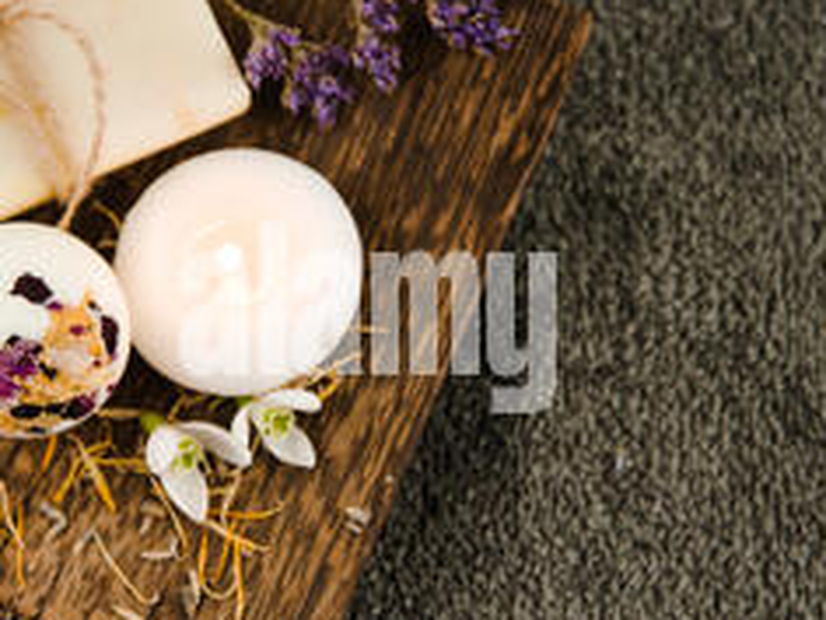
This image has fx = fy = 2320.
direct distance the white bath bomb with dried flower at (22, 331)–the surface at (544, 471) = 11.3 cm
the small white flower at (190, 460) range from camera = 37.3 cm
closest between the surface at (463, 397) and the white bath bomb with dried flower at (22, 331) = the white bath bomb with dried flower at (22, 331)
